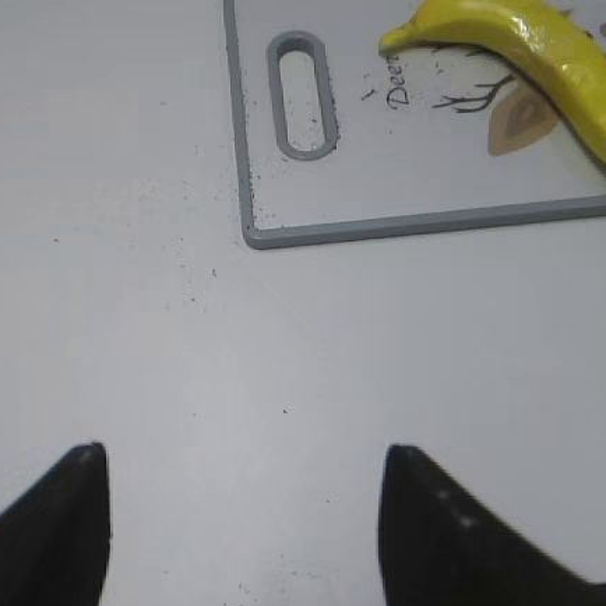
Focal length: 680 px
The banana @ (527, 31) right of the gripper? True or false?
True
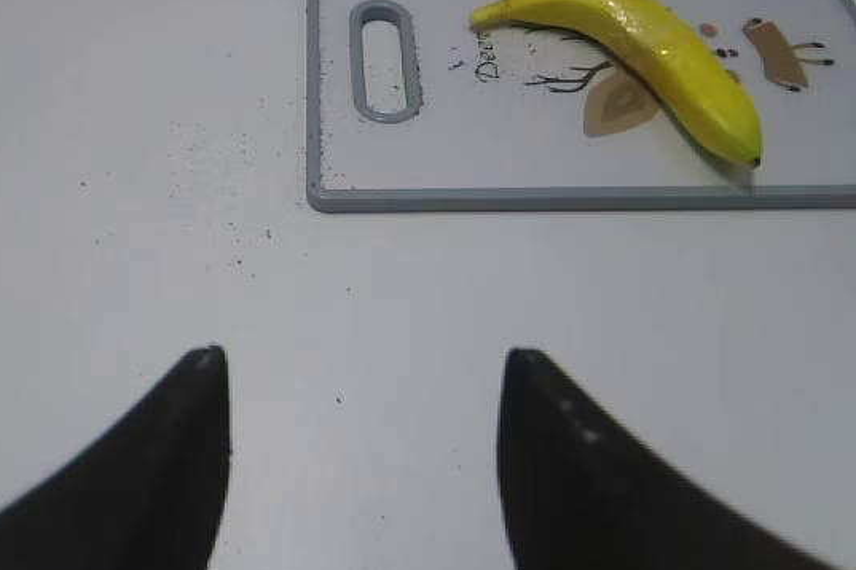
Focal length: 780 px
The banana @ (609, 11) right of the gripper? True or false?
True
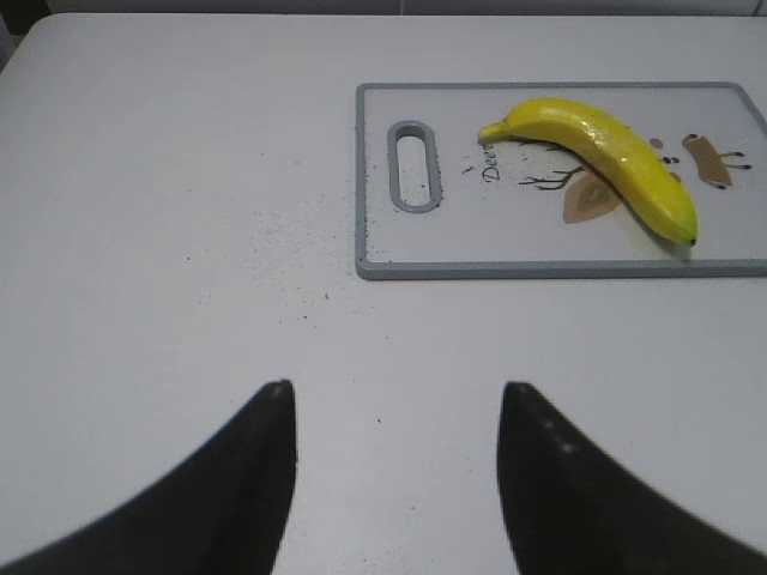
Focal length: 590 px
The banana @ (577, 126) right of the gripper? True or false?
True
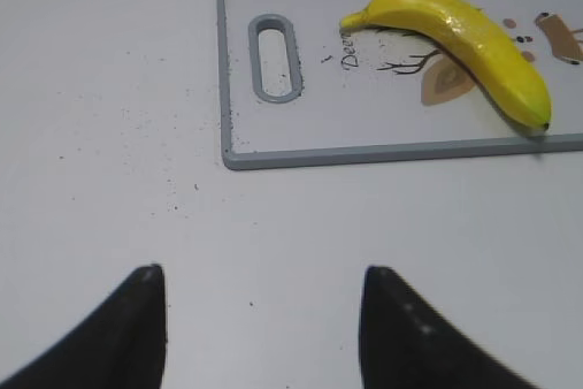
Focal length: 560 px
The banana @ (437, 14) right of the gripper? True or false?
True
